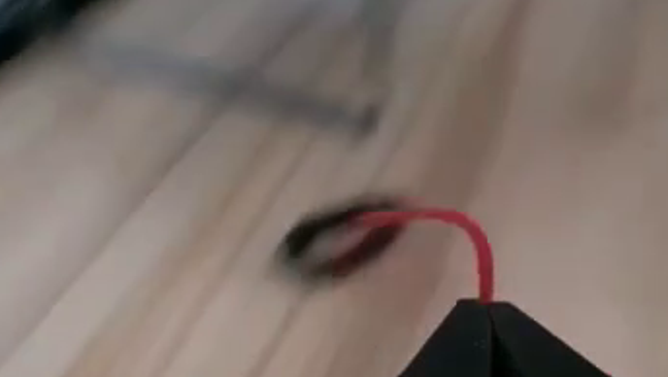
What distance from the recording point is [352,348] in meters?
0.25

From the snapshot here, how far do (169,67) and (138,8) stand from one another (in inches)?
2.54

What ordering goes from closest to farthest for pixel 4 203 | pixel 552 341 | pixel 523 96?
pixel 552 341, pixel 4 203, pixel 523 96

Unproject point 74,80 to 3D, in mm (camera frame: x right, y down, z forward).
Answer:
(-137, -57, 368)

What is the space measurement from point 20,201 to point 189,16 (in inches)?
6.22

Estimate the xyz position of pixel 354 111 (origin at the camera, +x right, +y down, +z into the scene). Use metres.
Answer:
(0.012, -0.041, 0.343)

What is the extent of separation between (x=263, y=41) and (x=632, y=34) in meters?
0.23

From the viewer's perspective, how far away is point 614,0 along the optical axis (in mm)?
413

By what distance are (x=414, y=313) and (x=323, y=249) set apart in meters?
0.05

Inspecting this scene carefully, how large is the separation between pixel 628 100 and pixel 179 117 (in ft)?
0.81

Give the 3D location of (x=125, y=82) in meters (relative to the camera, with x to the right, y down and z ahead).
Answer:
(-0.111, -0.057, 0.365)

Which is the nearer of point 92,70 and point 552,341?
point 552,341

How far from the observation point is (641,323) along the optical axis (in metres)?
0.24

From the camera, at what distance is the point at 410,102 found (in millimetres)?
347

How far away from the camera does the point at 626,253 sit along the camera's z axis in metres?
0.27

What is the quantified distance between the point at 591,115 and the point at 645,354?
0.15m

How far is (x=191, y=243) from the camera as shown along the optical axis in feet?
0.94

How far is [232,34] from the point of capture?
393mm

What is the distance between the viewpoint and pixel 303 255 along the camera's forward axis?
0.28 metres

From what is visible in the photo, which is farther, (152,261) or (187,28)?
(187,28)

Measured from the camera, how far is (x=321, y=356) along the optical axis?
24.4cm

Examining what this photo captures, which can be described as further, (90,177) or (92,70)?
(92,70)

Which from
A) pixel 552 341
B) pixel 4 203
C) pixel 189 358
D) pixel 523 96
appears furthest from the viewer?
pixel 523 96
